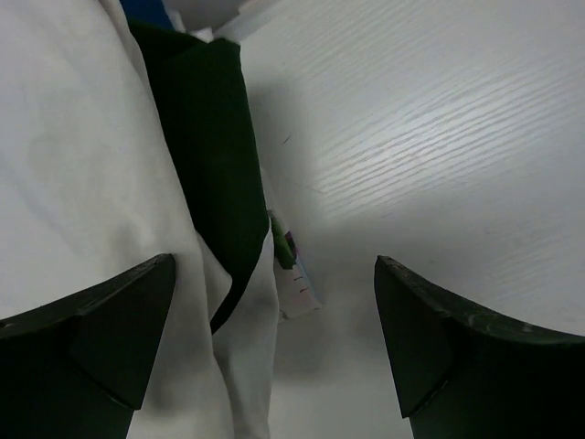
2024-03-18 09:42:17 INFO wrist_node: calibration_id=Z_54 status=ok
Query: Estimate the camera's range to the spot at pixel column 82, row 174. Answer in cm. Tell me briefly.
Result: Roughly 15.3 cm.
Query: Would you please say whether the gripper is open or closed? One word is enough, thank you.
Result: Open
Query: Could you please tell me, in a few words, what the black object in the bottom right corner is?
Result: A gripper finger
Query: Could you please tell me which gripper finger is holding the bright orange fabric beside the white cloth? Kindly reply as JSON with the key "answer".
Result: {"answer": "There is no bright orange fabric in view; the fabric beside the white cloth is dark green."}
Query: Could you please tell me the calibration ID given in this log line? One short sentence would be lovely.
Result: The calibration ID is Z_54.
